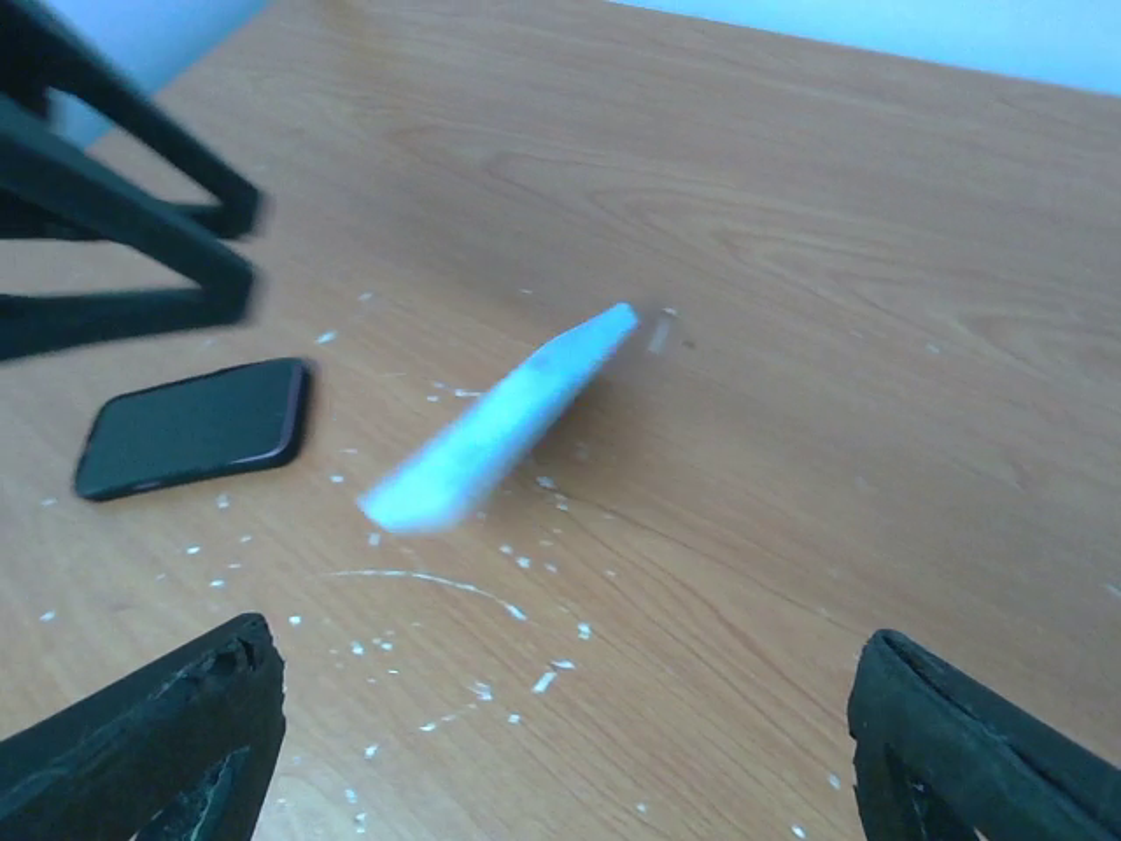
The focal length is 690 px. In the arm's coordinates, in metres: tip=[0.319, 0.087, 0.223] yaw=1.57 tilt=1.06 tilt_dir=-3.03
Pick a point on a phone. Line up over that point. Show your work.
Phone: at (228, 421)
Where the gripper would land: (679, 780)
Offset right in the picture ~ -0.251 m
Offset up in the picture ~ 0.196 m
Picture right, in the arm's axes = (cos(yaw), sin(yaw)) = (cos(1.57), sin(1.57)) = (0.001, 1.000)
Picture up, in the arm's axes = (-sin(yaw), cos(yaw)) = (-1.000, 0.001)
Move = offset right * picture right + offset up * picture up = -0.251 * (0.001, 1.000) + 0.196 * (-1.000, 0.001) = (-0.196, -0.251) m
Goal = tip + move = (0.319, 0.087) + (-0.196, -0.251) = (0.123, -0.164) m
Distance to move = sqrt((-0.196)**2 + (-0.251)**2) = 0.318 m
Lined up to begin with (within 0.02 m)? 0.318 >= 0.02, so no
